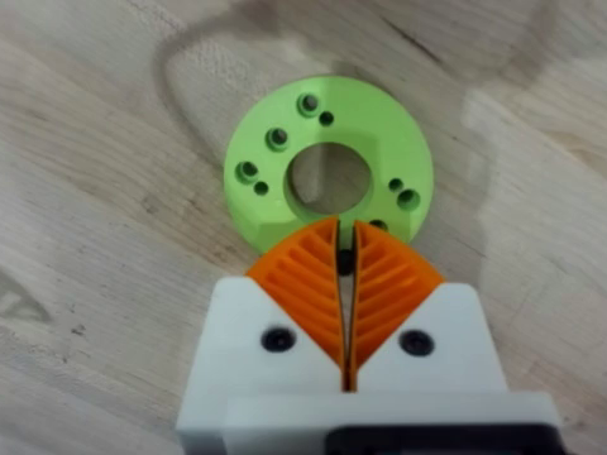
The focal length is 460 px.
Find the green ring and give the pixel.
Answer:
(329, 159)

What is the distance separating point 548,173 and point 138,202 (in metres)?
0.198

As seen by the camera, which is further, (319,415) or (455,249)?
(455,249)

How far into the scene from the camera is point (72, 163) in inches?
8.81

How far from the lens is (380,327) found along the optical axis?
14.6cm

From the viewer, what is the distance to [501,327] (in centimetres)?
24.3

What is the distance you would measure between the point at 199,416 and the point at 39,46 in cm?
18.0

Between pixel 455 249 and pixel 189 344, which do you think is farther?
pixel 189 344

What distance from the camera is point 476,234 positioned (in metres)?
0.227

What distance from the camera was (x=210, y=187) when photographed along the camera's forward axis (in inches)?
8.85

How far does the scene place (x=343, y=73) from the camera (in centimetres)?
20.6

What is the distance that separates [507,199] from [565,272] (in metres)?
0.053

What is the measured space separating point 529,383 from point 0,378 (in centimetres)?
29.3

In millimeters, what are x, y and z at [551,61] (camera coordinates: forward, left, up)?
(200, -112, 75)

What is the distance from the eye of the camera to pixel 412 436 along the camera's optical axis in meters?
0.099

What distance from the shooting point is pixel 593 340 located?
0.244m

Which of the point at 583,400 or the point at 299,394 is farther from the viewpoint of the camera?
the point at 583,400

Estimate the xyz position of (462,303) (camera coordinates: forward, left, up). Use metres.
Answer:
(0.143, -0.050, -0.024)
